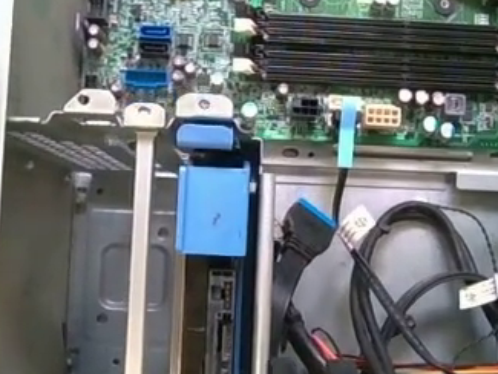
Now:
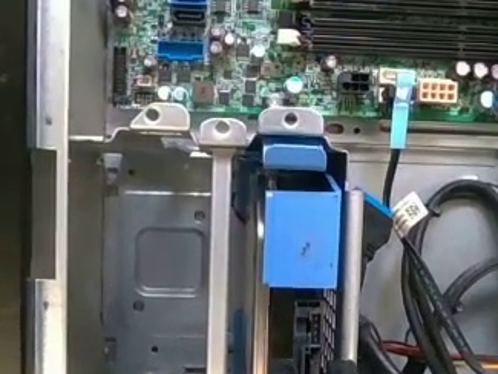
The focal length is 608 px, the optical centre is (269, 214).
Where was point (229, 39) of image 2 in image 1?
[189, 68]
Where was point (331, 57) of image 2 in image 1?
[283, 85]
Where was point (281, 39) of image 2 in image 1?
[236, 67]
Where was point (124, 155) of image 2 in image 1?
[94, 175]
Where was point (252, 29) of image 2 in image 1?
[212, 61]
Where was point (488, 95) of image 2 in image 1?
[430, 120]
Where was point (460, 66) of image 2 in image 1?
[402, 93]
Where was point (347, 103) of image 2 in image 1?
[299, 128]
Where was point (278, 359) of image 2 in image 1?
[193, 324]
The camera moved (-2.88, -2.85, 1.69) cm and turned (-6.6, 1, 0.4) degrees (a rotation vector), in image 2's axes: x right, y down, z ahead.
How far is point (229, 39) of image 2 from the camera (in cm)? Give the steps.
Match in image 1: (189, 68)
Lens distortion: small
Corrected for the turn = (189, 68) rotated by (6.6, -1, -0.4) degrees = (174, -8)
Parallax in x = 174 - 229 = -55 px
Pixels from centre = 174 - 269 = -95 px
Depth = (focal length * move right - pixels from centre * move ahead) / parallax = (608 * (-2.88) - (-95) * 1.69) / (-55) = (-1751.04 - (-160.55)) / (-55) = -1590.49 / (-55) = 28.9 cm
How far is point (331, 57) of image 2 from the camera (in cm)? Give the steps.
Match in image 1: (283, 85)
Lens distortion: small
Corrected for the turn = (283, 85) rotated by (6.6, -1, -0.4) degrees = (271, 10)
Parallax in x = 271 - 331 = -60 px
Pixels from centre = 271 - 269 = 2 px
Depth = (focal length * move right - pixels from centre * move ahead) / parallax = (608 * (-2.88) - 2 * 1.69) / (-60) = (-1751.04 - 3.38) / (-60) = -1754.42 / (-60) = 29.2 cm
